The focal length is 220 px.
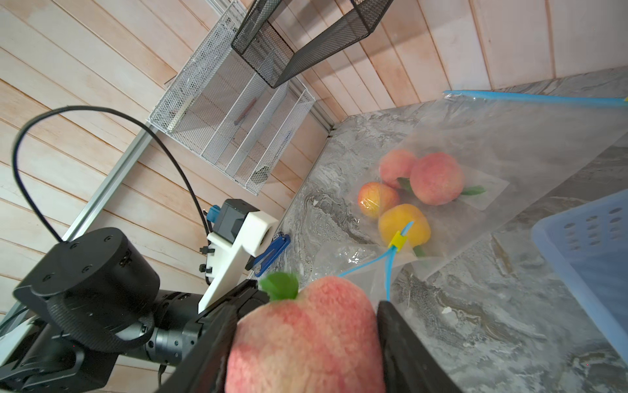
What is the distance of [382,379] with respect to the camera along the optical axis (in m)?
0.076

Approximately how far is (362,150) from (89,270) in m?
0.574

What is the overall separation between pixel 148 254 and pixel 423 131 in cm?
78.7

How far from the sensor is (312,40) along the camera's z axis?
19.53 inches

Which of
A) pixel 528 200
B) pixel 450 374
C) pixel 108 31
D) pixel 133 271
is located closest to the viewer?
pixel 133 271

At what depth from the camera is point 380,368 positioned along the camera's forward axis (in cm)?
7.9

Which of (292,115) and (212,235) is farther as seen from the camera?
(292,115)

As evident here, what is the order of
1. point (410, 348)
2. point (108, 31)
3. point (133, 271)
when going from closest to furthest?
point (410, 348) < point (133, 271) < point (108, 31)

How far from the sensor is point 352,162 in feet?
2.000

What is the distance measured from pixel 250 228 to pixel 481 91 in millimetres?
500

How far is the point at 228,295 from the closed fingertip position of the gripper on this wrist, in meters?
0.119

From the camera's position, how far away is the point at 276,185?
78.8 cm

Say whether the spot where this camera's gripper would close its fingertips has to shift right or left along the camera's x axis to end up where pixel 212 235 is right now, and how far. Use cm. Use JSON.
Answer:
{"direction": "left", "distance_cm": 7.5}

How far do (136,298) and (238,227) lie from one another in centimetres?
8.9

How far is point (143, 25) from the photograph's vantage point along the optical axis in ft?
1.780

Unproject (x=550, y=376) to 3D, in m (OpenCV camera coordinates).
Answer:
(0.243, 0.165, 0.214)

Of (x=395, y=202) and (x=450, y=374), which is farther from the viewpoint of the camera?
(x=395, y=202)

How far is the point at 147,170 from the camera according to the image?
60.1cm

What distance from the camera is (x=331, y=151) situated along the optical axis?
0.720 m

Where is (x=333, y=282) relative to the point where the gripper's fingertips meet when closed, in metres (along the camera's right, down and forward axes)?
(0.014, -0.013, 0.005)

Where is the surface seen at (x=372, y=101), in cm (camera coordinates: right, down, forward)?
(19.7, -23.8, 60.6)

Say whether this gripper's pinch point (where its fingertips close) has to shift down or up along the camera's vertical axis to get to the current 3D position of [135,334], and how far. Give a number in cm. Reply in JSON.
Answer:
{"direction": "down", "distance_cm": 5.3}

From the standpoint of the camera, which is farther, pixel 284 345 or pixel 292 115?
pixel 292 115

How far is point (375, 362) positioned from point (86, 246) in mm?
202

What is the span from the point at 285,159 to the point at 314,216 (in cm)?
26.0

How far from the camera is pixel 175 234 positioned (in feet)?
2.181

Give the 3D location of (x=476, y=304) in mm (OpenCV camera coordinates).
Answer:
(222, 130, 278)
